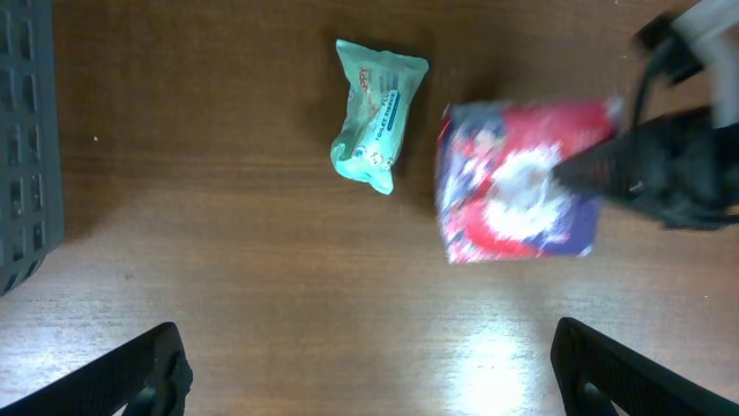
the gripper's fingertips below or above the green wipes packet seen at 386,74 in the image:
below
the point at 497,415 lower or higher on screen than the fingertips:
lower
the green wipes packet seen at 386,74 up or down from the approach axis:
up
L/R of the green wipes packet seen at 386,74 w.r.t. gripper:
right
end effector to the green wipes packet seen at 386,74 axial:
26.0 centimeters
